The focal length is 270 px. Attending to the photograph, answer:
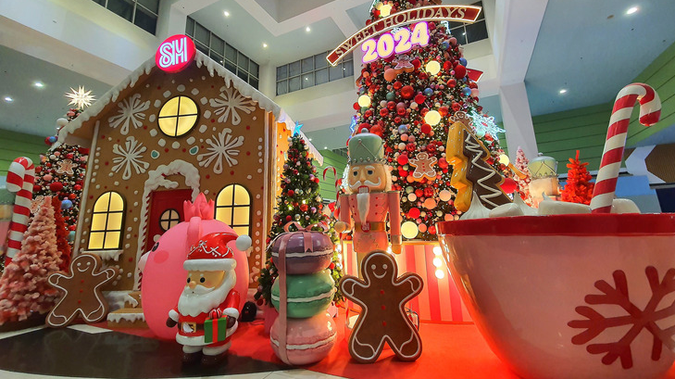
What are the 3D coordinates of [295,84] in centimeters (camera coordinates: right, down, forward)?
(-178, -451, 1157)

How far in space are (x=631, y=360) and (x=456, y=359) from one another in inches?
41.7

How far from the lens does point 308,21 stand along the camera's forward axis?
30.6 feet

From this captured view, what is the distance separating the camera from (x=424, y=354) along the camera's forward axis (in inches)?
87.2

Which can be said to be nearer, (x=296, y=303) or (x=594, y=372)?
(x=594, y=372)

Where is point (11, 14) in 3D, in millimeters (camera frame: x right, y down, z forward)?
(-6228, -3348, 5168)

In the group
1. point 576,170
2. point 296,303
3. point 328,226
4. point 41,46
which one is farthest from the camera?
point 41,46

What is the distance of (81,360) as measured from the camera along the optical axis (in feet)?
7.46

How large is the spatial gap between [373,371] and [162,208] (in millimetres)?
3971

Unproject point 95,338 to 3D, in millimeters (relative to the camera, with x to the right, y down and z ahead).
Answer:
(-2480, 1532, 2766)

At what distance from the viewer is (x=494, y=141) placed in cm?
363

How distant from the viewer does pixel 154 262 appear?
8.73ft

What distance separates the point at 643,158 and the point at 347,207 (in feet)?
37.3

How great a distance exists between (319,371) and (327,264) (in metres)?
0.78

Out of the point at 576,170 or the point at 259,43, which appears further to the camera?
the point at 259,43

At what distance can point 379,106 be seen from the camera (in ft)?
13.0

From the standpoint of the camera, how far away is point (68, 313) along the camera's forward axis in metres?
3.21

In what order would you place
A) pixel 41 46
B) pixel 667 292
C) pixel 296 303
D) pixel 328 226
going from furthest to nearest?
pixel 41 46 > pixel 328 226 > pixel 296 303 > pixel 667 292

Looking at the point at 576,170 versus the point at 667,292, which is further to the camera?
the point at 576,170

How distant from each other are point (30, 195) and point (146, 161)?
5.74 feet

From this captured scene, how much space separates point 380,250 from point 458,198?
2.64 feet

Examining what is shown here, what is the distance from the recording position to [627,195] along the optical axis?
8.10m

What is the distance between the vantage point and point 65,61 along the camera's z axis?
626 centimetres
